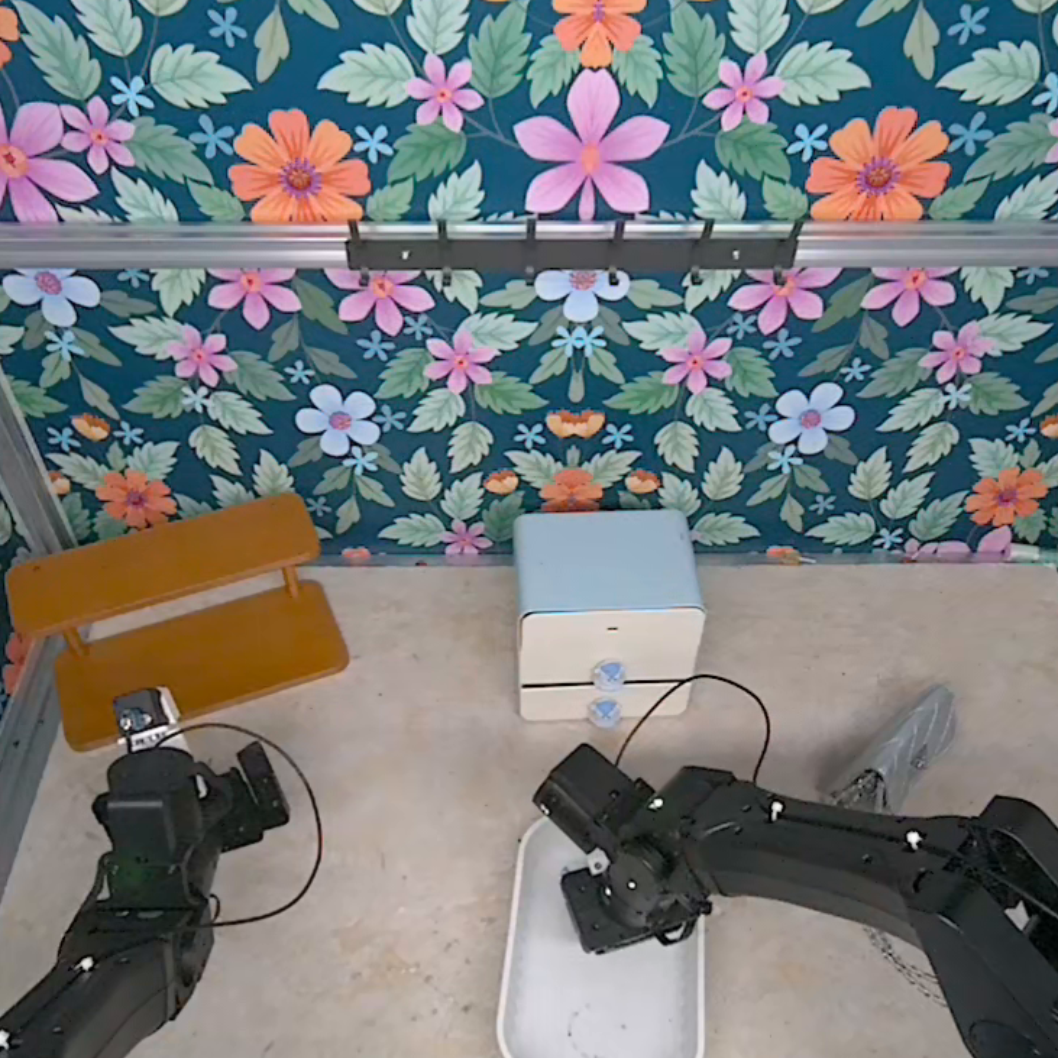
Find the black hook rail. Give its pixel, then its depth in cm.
(708, 251), 93.6 cm
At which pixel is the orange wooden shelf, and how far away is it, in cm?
(293, 636), 116.1 cm
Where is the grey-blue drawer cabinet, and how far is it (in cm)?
(608, 611), 96.4 cm
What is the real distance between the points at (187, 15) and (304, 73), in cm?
9.4
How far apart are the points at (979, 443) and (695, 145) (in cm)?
47.0
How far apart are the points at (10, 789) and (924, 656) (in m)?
0.959
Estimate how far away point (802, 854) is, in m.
0.602
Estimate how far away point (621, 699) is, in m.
1.051
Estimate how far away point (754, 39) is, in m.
0.831
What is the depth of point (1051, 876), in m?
0.530
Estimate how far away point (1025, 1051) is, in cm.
51.0
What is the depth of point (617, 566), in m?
1.001
